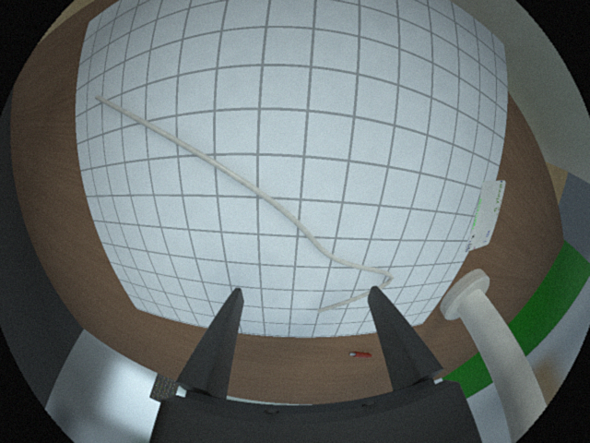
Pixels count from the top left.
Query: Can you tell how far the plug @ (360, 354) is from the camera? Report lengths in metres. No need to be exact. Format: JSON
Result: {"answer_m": 0.25}
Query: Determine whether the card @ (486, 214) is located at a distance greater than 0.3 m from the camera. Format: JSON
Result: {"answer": false}
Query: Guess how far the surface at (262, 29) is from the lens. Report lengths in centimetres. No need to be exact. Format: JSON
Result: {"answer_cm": 8}
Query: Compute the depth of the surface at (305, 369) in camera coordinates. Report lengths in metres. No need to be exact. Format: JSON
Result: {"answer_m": 0.29}
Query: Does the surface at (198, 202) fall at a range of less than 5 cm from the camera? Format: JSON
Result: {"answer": false}
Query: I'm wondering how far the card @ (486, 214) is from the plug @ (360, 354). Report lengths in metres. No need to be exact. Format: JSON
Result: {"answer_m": 0.27}
